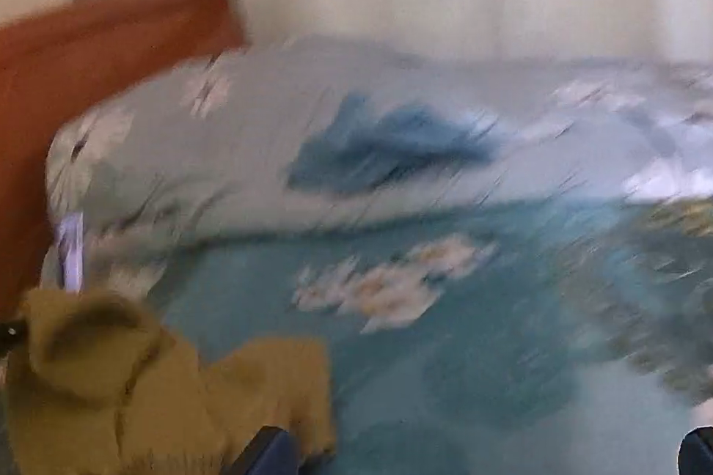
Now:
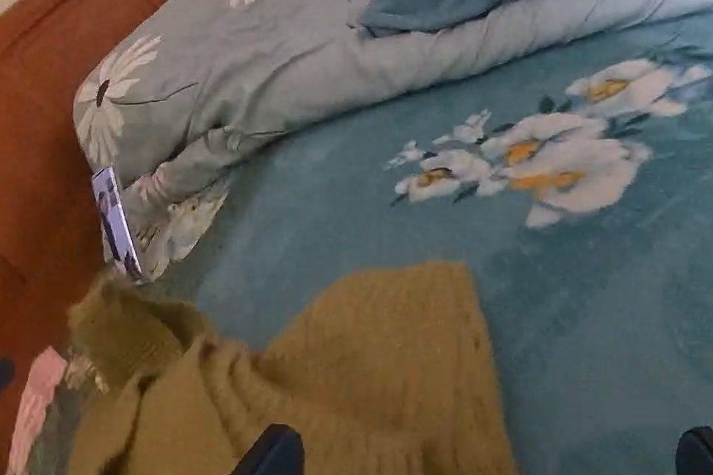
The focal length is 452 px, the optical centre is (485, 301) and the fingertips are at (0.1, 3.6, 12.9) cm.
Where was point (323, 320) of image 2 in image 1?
[235, 364]
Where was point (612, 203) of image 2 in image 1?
[412, 321]
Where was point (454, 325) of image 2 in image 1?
[312, 369]
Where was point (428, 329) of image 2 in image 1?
[298, 369]
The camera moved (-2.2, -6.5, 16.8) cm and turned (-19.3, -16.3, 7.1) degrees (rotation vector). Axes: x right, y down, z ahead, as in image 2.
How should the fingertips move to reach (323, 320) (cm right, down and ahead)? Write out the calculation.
Same point in image 1: (235, 364)
Lens distortion: too large to triangulate
Depth ≈ 20.6 cm
Right of the camera ≈ -7.8 cm
Down from the camera ≈ 0.9 cm
Offset = (right, down, depth) − fingertips = (-7.8, 0.9, 20.6) − (0.1, 3.6, 12.9) = (-7.9, -2.7, 7.7) cm
Would closing now pinch that exact spot? no
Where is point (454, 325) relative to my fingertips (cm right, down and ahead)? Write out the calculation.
Same point in image 1: (312, 369)
Lens distortion: too large to triangulate
Depth ≈ 18.9 cm
Right of the camera = (x − centre x) × depth / focal length = (454 − 485) × 18.9 / 452 = -1.3 cm
Down from the camera = (y − centre y) × depth / focal length = (325 − 301) × 18.9 / 452 = 1.0 cm
Offset = (right, down, depth) − fingertips = (-1.3, 1.0, 18.9) − (0.1, 3.6, 12.9) = (-1.4, -2.6, 6.0) cm
Would closing now pinch that exact spot? no
